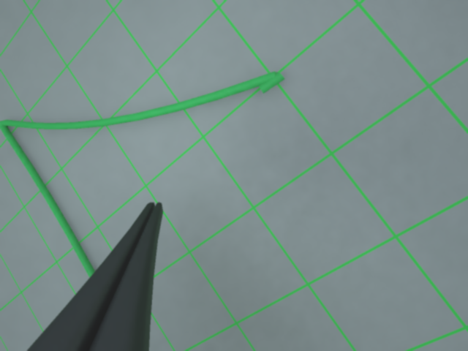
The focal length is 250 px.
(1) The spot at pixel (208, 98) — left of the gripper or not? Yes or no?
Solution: no
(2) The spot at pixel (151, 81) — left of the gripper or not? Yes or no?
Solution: yes
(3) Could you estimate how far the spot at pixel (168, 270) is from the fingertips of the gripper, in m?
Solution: Around 0.073 meters, I'd say.
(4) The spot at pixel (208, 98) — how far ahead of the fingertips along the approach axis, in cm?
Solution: The spot at pixel (208, 98) is 5.9 centimeters ahead.
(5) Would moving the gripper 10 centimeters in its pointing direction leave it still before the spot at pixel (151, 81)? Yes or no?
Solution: no
